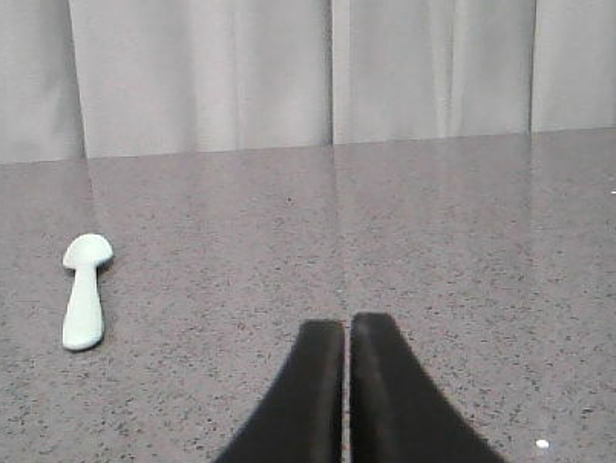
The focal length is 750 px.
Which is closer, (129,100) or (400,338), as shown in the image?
(400,338)

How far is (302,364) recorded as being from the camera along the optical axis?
101 millimetres

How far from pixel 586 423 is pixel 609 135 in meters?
0.556

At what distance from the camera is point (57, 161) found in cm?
84.5

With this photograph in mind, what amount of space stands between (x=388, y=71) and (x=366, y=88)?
31 millimetres

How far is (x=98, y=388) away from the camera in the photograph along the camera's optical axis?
0.397 m

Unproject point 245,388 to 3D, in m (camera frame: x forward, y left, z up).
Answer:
(0.387, 0.030, -0.078)

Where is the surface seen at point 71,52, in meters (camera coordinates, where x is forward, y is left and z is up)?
(0.814, 0.252, 0.191)

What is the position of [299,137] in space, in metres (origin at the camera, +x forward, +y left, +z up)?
(0.857, 0.010, 0.107)

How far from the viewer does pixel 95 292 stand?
48.9cm

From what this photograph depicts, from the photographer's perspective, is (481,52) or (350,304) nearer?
(350,304)

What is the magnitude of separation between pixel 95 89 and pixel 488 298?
530 millimetres

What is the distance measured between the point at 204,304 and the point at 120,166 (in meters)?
0.368

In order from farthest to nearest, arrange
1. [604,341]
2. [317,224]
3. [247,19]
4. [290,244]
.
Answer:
[247,19] > [317,224] > [290,244] > [604,341]

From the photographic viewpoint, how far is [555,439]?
1.095 ft

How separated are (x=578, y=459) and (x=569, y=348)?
0.092 m

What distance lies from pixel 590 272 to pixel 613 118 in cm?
44.1

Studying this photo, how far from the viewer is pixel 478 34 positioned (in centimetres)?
81.8

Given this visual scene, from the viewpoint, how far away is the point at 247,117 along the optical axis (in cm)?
84.7

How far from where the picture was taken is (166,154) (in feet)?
2.805

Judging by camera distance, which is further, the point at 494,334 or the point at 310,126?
the point at 310,126

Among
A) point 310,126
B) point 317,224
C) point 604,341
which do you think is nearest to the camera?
point 604,341

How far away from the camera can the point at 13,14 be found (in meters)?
0.792
